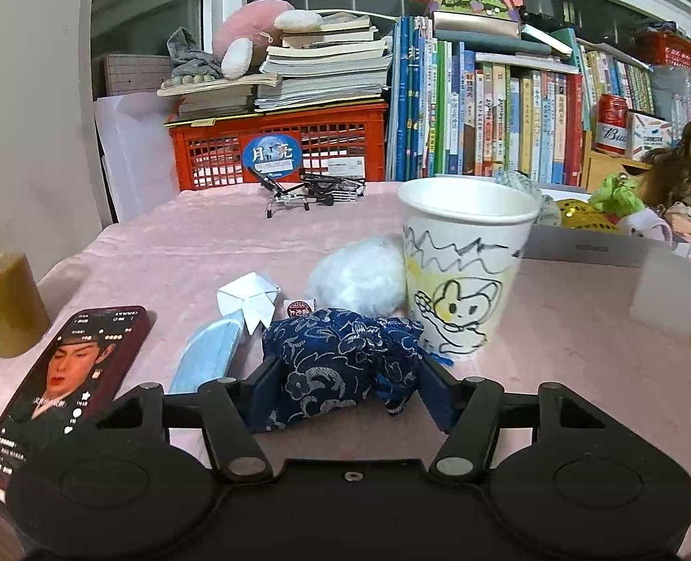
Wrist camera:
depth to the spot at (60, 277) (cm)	30.6
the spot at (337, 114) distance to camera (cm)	51.4
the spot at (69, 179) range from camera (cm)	34.0
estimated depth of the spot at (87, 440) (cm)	5.6
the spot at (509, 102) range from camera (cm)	52.9
